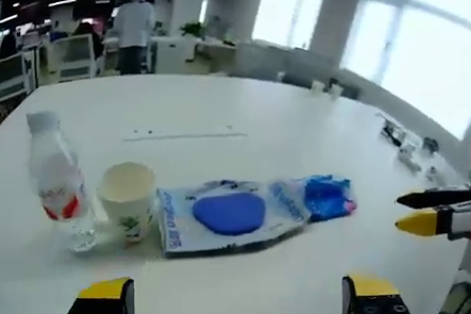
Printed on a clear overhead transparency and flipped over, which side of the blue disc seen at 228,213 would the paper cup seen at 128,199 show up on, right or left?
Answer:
Right
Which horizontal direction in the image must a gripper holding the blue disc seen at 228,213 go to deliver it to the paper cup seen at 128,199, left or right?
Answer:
Left
